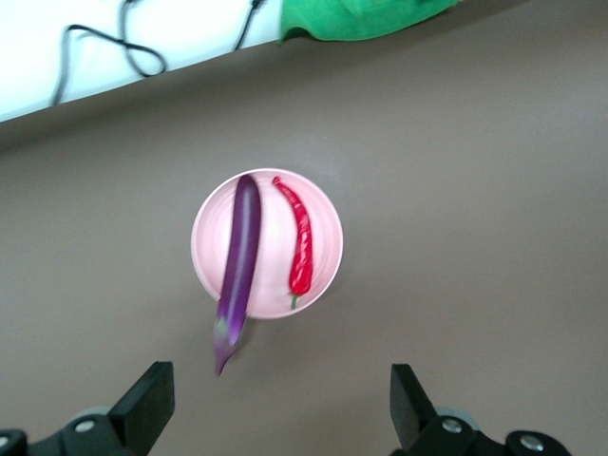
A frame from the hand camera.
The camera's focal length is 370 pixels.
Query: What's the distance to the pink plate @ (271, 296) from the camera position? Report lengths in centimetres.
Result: Looks like 50 centimetres.
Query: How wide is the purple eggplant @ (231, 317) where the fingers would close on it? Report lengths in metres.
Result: It measures about 0.04 metres.
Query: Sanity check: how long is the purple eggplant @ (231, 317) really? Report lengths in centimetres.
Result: I make the purple eggplant @ (231, 317) about 24 centimetres.
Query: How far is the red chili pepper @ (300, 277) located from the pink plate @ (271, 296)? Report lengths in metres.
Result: I'd say 0.05 metres.
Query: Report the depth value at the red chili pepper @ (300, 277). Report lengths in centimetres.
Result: It's roughly 50 centimetres from the lens.
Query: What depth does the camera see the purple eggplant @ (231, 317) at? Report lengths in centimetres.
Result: 46 centimetres, roughly.
